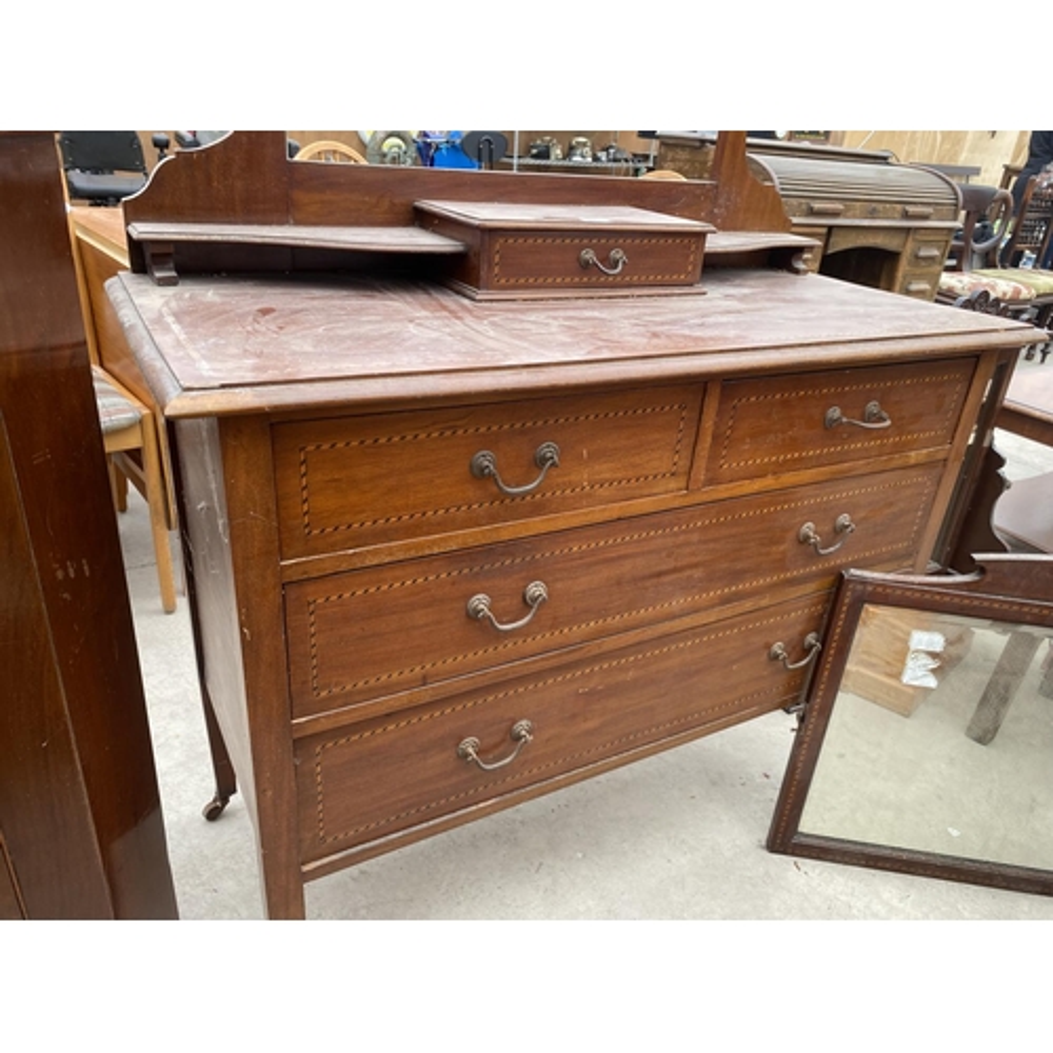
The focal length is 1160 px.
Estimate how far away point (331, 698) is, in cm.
137.3
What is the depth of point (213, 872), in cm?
187.4
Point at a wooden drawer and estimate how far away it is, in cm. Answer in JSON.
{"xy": [584, 584], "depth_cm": 149.4}
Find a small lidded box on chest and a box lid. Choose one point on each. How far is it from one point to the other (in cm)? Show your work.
Small lidded box on chest: at (567, 249), depth ≈ 157.0 cm
Box lid: at (561, 215), depth ≈ 160.5 cm
Gap in the image plane ≈ 5.6 cm
Depth gap = 160.5 − 157.0 = 3.5 cm
Straight-line distance = √(gap in the image plane² + depth gap²) = √(5.6² + 3.5²) = 6.6 cm
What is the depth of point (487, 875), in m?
1.919
